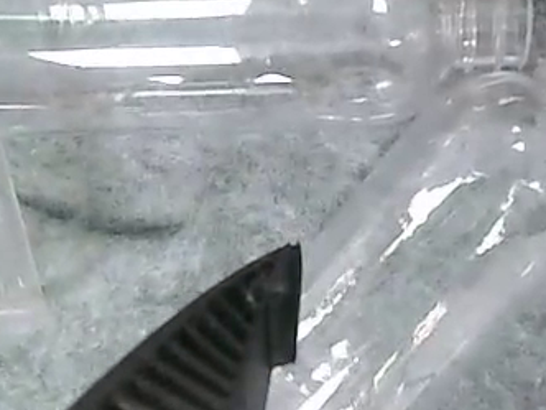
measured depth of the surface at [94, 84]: 180 millimetres
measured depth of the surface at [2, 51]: 182 millimetres
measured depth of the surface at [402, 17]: 163 millimetres
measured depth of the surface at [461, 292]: 175 millimetres
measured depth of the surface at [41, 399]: 205 millimetres
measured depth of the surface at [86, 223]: 190 millimetres
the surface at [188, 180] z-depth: 183 millimetres
